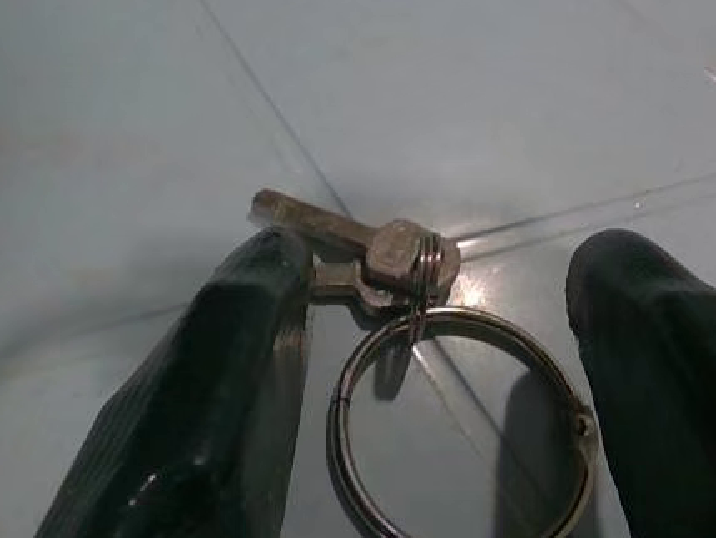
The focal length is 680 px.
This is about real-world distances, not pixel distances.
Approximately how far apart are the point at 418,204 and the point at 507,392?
0.144ft

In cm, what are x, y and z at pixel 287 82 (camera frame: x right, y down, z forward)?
(-1.7, -4.5, 15.9)

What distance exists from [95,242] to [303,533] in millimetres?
65

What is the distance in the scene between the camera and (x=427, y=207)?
0.454 feet

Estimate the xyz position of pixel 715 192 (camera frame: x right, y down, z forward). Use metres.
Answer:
(0.081, -0.017, 0.150)

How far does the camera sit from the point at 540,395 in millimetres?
114

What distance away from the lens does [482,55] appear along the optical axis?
0.566 ft

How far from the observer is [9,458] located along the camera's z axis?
101 millimetres

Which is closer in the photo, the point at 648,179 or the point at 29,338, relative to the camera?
the point at 29,338

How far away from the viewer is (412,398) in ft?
0.367

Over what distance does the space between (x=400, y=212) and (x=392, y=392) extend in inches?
1.58

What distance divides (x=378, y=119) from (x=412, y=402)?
0.070 metres

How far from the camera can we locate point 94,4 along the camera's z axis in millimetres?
172

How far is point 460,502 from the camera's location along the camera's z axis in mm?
102

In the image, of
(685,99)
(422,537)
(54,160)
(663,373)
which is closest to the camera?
(663,373)

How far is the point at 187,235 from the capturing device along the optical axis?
130 millimetres

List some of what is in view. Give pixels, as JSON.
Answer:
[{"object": "key ring", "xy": [460, 438]}]

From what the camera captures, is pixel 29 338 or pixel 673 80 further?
pixel 673 80
